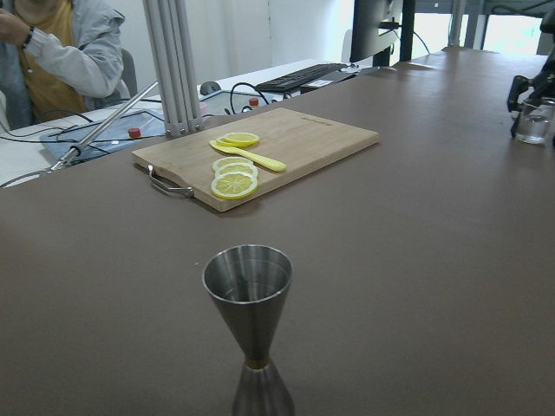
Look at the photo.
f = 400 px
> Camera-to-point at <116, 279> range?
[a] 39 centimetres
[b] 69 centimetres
[a] 39 centimetres
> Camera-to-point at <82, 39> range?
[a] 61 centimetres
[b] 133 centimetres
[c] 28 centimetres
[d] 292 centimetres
[b] 133 centimetres
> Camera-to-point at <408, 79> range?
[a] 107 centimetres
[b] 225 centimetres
[a] 107 centimetres
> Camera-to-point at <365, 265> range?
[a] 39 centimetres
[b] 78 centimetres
[a] 39 centimetres
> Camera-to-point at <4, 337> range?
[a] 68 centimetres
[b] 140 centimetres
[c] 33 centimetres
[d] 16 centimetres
[c] 33 centimetres
